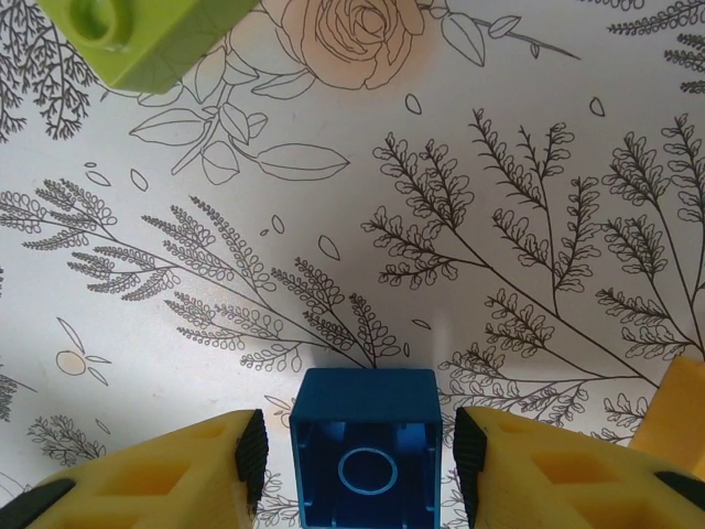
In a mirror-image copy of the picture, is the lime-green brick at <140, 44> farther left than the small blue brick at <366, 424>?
no
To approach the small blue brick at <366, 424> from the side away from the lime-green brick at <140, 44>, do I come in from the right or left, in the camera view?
right
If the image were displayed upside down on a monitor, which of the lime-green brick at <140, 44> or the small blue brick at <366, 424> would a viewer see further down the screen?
the lime-green brick
